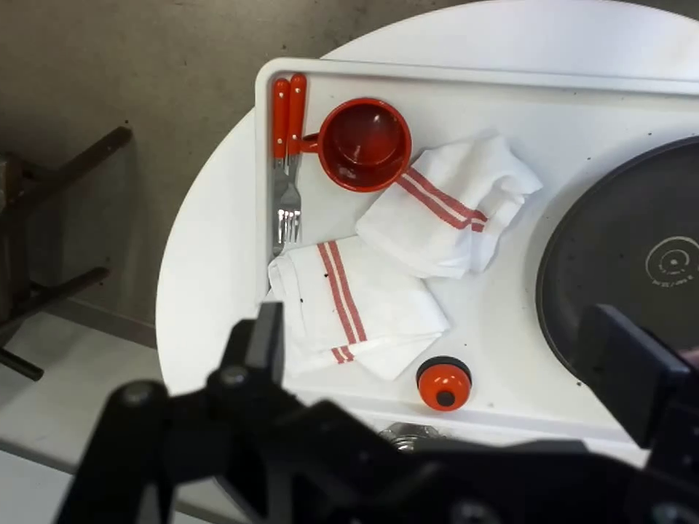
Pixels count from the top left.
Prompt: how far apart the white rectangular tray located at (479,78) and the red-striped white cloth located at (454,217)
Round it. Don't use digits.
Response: Fourteen centimetres.

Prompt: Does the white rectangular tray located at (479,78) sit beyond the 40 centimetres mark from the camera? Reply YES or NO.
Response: YES.

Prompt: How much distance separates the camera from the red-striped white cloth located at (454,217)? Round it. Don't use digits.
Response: Fifty-four centimetres.

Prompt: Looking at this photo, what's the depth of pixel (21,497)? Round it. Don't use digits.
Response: One hundred nine centimetres.

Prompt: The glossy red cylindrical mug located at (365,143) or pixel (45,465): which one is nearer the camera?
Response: The glossy red cylindrical mug located at (365,143).

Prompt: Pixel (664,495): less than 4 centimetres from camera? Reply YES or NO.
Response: NO.

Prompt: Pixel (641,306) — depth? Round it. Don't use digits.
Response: Sixty-four centimetres.

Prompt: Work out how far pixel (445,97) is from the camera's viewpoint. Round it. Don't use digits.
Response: Fifty-six centimetres.

